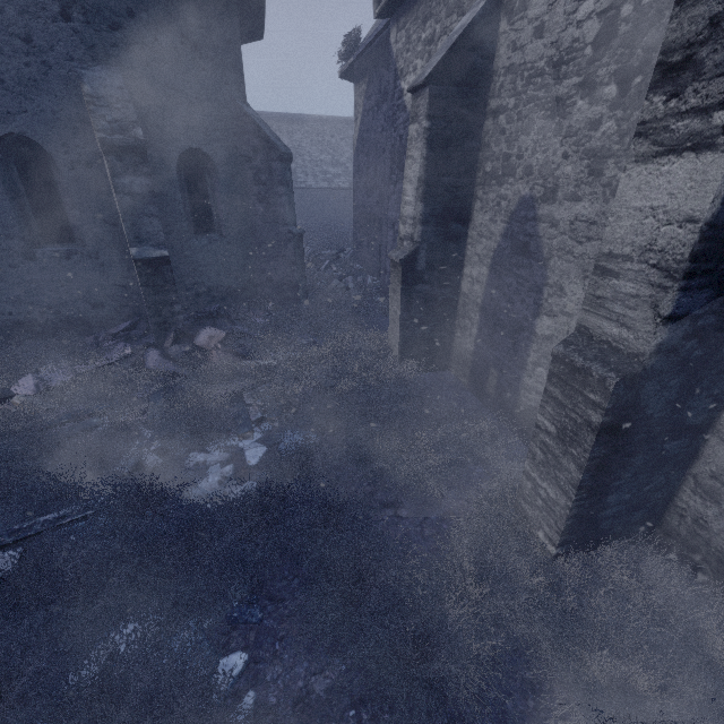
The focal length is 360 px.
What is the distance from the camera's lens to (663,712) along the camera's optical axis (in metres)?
2.43

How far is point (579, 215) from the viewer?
4.07 metres

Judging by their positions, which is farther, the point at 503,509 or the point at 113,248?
the point at 113,248

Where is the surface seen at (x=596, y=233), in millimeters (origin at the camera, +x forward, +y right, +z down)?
(3895, 2525, -1381)

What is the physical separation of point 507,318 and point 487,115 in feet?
10.1

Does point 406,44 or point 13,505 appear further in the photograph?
point 406,44

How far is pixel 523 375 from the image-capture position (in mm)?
5277

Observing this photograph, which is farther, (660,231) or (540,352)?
(540,352)

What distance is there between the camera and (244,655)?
2.80 m

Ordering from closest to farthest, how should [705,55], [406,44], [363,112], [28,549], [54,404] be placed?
[705,55]
[28,549]
[54,404]
[406,44]
[363,112]

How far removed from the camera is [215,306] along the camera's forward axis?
9398mm

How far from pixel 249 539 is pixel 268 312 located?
23.8ft

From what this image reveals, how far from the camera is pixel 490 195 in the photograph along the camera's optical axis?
18.3ft

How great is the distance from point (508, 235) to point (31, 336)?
9.72 m

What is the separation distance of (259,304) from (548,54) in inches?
321

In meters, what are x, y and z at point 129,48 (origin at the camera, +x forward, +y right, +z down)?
(6.63, -4.26, -5.75)

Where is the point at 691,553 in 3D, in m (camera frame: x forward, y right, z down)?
(3.30, 3.01, 1.75)

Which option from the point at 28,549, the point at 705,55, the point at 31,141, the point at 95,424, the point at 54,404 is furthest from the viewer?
the point at 31,141

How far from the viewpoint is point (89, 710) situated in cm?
239

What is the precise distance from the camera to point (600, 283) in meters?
2.71

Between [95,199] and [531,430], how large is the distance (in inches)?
351

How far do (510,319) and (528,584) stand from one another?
11.5ft

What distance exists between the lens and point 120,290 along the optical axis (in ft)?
25.9
